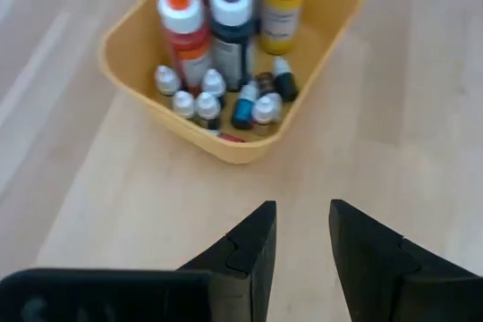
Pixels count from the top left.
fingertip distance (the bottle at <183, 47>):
16.5 centimeters.
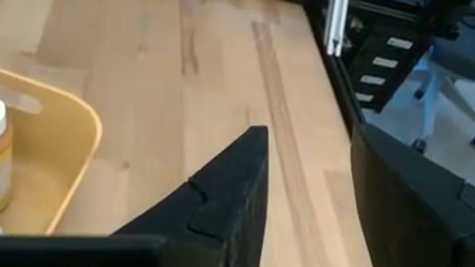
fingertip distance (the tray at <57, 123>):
27.0 centimeters.
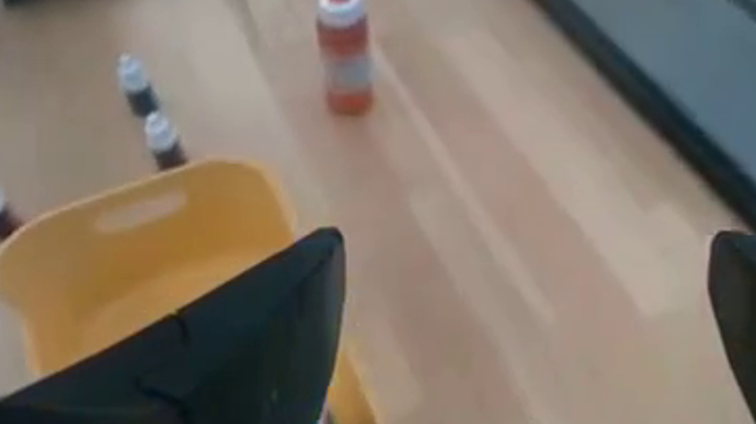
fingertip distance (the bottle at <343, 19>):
37.0 centimeters.
